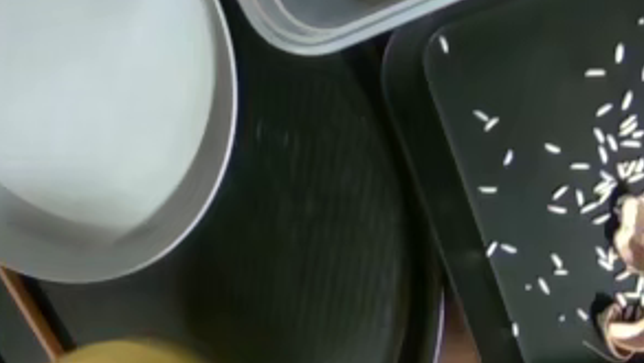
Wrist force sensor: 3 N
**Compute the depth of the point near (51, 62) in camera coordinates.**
approx. 32.2 centimeters

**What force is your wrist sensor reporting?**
My wrist force sensor is reporting 3 N.

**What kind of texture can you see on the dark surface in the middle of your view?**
It has faint, fine ridges or lines running across it.

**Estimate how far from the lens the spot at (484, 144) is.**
approx. 28.5 centimeters

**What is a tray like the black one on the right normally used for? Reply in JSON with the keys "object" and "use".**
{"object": "black tray", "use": "holding or carrying items"}

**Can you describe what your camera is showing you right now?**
I'm looking at several containers and dark surfaces close together. A round, pale grey vessel with a white interior is at the upper left, part of a translucent container is at the top, and a blurry yellow object is at the bottom. On the right, a black tray holds scattered small white grains and some pinkish-brown pieces at its edge.

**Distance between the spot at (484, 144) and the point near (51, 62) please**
approx. 19.7 centimeters

